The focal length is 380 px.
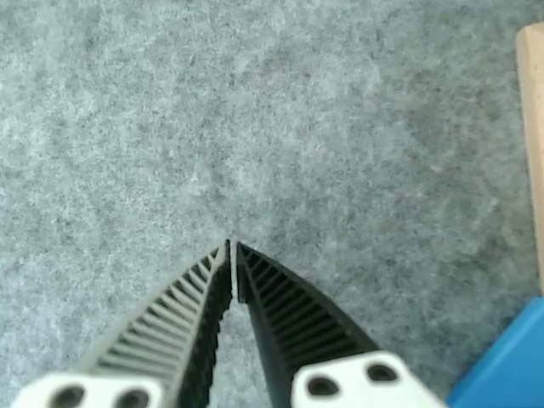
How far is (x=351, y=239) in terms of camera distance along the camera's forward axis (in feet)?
0.489

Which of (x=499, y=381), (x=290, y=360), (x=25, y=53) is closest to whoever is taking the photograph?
(x=290, y=360)

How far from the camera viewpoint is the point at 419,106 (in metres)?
0.147

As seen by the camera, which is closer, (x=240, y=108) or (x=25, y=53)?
(x=240, y=108)

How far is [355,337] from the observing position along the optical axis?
89mm

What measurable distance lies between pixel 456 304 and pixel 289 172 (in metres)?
0.079

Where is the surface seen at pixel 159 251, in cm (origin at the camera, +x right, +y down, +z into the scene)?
(-4.7, 1.9, 16.3)

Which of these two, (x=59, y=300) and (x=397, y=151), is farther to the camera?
(x=59, y=300)

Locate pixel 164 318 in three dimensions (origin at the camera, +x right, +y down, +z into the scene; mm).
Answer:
(-27, 28, 96)

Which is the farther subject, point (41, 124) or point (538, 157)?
point (41, 124)

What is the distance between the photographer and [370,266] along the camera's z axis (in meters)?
0.147

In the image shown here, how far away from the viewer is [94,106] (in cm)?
17.3

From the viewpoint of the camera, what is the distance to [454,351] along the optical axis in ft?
0.459

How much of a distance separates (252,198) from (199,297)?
0.062 meters

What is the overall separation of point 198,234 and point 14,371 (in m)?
0.106

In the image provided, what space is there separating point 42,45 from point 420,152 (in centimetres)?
17.7

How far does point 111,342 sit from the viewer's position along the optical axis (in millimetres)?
88

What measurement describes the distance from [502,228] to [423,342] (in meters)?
0.051

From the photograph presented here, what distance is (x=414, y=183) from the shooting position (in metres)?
0.146

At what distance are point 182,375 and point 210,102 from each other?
0.115 m

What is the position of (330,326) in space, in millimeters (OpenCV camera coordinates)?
(15, 29, 94)

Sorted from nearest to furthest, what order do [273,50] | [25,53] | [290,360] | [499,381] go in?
1. [290,360]
2. [499,381]
3. [273,50]
4. [25,53]

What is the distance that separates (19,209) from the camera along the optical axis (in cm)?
17.7
